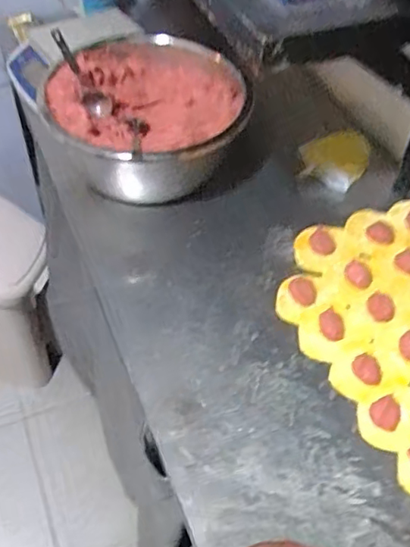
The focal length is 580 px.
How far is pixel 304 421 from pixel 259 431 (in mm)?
50

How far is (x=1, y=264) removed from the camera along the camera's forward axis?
1.18m

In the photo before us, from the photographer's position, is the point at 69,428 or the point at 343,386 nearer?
the point at 343,386

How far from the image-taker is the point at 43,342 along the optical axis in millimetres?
1482

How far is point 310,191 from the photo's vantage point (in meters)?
0.84

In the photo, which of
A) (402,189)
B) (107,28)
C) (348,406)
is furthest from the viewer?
(107,28)

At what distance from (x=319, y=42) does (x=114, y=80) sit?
356 millimetres

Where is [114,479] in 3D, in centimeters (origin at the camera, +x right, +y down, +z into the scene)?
(-21.2, 48.1, 135.6)

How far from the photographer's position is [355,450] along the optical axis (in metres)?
0.60

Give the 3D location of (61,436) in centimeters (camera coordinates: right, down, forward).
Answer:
(-36.0, 40.6, 145.4)

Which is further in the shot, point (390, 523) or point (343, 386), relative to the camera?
point (343, 386)

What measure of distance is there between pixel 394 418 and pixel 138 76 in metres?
0.58

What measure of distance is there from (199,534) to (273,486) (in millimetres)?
89

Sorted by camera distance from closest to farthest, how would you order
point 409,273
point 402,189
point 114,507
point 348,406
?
1. point 348,406
2. point 409,273
3. point 402,189
4. point 114,507

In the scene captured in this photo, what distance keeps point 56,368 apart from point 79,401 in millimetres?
113

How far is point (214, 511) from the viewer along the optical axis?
55.2 cm

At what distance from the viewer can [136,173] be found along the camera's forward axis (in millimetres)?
752

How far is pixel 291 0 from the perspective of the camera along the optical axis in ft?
2.00

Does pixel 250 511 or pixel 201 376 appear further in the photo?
pixel 201 376

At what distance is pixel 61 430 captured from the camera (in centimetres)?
145.3

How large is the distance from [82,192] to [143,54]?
0.23 m

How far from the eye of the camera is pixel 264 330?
698 millimetres

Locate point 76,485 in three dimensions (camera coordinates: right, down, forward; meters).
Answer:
(-0.317, 0.521, 1.431)
